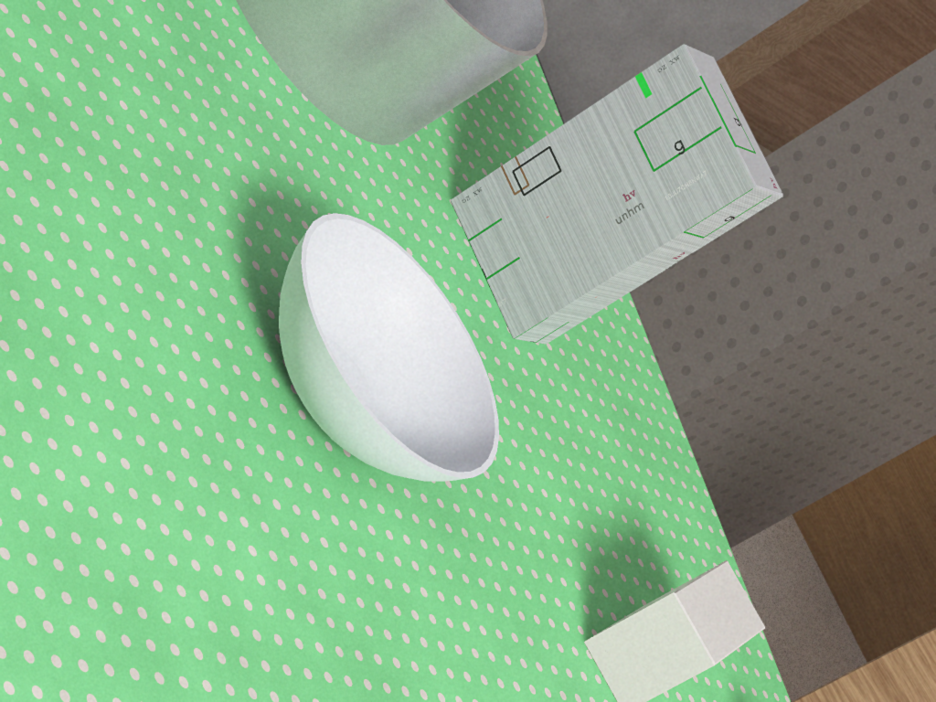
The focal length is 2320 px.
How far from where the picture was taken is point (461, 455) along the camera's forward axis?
1.087m

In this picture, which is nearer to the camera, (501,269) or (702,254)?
(501,269)

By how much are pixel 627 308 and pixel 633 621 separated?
1.105ft

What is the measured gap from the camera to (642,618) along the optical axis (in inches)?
45.07

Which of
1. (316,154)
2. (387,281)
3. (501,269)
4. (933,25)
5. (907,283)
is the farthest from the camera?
(933,25)

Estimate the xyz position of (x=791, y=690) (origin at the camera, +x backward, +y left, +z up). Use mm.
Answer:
(-3825, -532, -560)

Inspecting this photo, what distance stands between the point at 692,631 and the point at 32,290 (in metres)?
0.387

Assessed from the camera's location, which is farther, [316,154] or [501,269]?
[501,269]

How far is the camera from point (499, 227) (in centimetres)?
128.8

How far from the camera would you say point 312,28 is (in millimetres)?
1202

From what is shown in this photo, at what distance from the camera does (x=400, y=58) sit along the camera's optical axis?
1206 mm

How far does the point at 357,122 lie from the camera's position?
124.0cm

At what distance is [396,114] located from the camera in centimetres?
124.2

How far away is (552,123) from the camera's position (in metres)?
1.503

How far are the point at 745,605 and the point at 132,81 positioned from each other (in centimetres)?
41.2

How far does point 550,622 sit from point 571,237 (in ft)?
0.757

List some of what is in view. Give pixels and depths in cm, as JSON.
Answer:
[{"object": "box", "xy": [615, 196], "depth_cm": 125.3}]

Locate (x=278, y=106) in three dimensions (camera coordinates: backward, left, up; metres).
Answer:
(-1.191, 0.097, 0.125)
